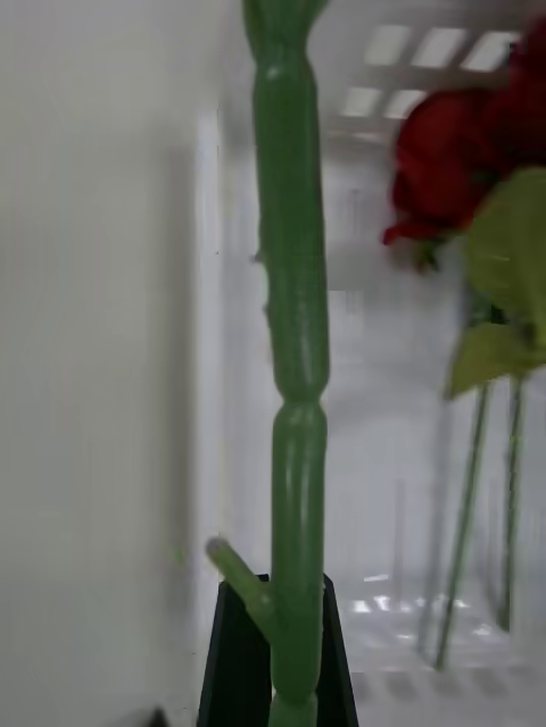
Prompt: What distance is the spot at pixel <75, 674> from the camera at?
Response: About 26.2 centimetres from the camera.

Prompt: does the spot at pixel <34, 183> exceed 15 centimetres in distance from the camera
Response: Yes.

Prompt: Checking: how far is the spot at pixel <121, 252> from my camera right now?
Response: I'd estimate 26.1 centimetres.

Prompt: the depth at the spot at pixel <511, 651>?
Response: Maybe 26.8 centimetres.

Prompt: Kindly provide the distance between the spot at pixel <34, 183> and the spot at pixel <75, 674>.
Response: Close to 29.0 centimetres.

